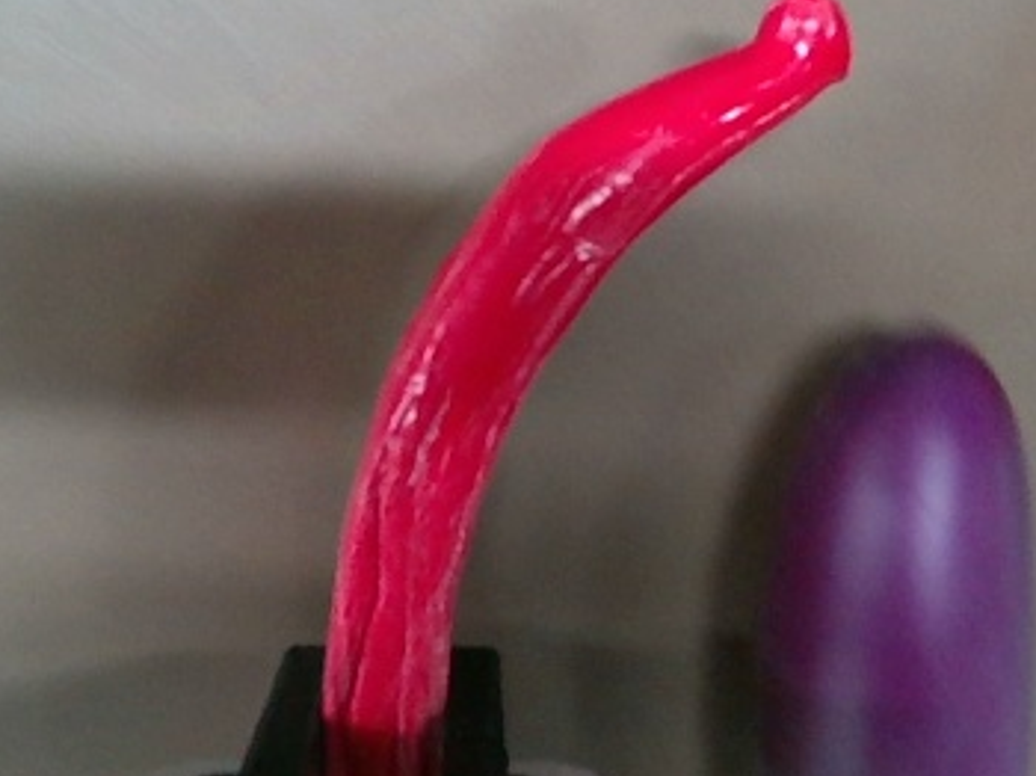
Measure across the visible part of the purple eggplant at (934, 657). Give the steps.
Real size: about 3.7 cm
Opposite edges: (759, 660), (1031, 656)
Size in the image = sqrt((1031 - 759)^2 + (660 - 656)^2) = 272 px
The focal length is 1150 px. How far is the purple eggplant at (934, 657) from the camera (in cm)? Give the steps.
Depth = focal length * real size / size in the image = 1150 * 3.7 / 272 = 15.6 cm
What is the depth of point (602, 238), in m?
0.137
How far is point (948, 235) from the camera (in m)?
0.173
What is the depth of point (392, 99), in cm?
15.2
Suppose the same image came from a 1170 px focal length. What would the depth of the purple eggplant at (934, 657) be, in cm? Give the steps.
Depth = focal length * real size / size in the image = 1170 * 3.7 / 272 = 15.9 cm
